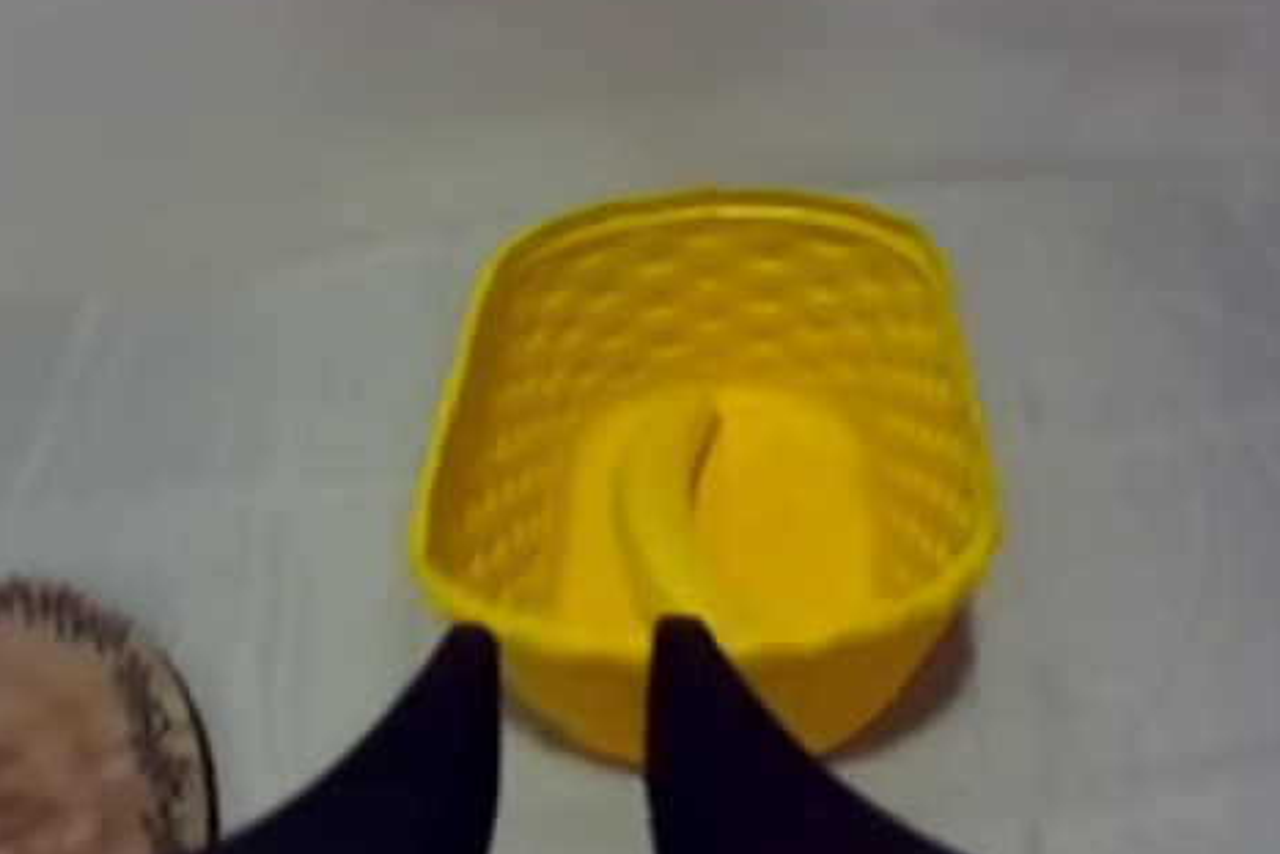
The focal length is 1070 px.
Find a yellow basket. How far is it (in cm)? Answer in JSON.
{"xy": [743, 295], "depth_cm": 45.9}
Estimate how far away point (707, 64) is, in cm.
56.6
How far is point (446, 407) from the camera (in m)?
0.360
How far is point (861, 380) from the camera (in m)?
0.452
